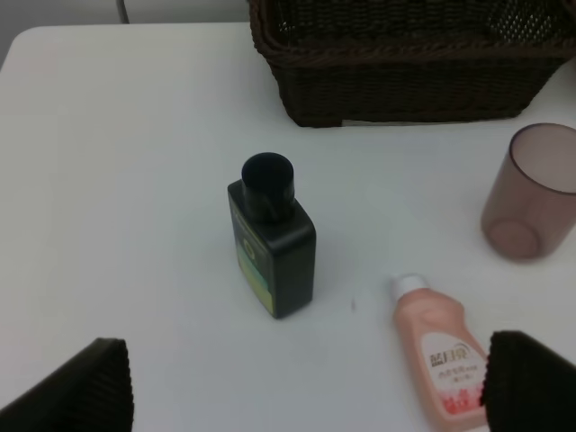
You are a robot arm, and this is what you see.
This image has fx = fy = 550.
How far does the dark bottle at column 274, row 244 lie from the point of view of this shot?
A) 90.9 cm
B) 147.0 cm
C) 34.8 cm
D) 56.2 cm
C
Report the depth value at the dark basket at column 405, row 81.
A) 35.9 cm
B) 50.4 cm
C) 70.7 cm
B
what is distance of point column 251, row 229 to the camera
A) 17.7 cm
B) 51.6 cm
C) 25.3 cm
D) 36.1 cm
D
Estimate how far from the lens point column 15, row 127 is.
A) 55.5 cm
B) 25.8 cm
A
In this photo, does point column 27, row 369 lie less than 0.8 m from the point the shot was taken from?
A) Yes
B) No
A
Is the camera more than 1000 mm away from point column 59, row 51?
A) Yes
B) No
B
